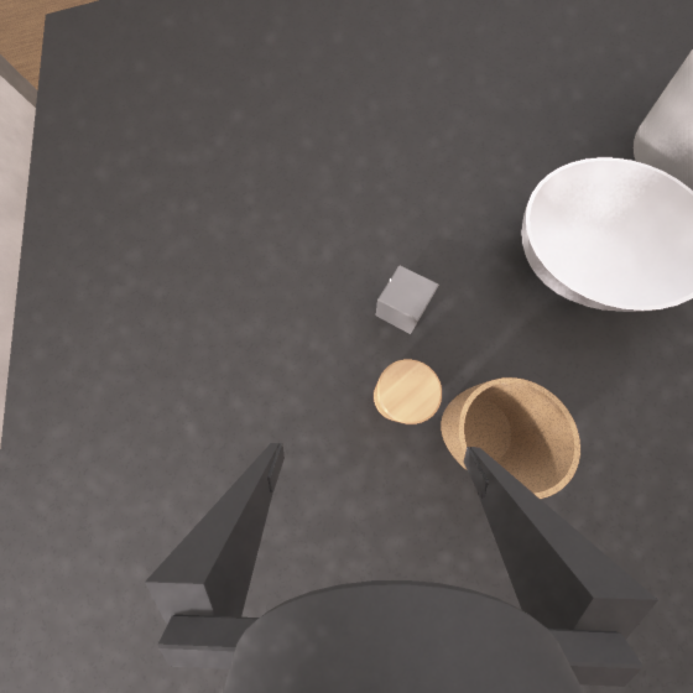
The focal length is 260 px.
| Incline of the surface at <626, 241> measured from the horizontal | 32° |
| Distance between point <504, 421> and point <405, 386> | 108 millimetres |
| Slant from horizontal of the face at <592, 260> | 0° |
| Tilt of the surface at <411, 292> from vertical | 90° |
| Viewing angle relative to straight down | 15° |
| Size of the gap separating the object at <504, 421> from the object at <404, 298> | 62 millimetres |
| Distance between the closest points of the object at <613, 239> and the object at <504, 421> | 86 millimetres |
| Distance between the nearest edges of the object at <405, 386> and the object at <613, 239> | 126 millimetres |
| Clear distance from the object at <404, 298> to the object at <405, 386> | 38 millimetres |
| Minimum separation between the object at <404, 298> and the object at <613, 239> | 77 millimetres |
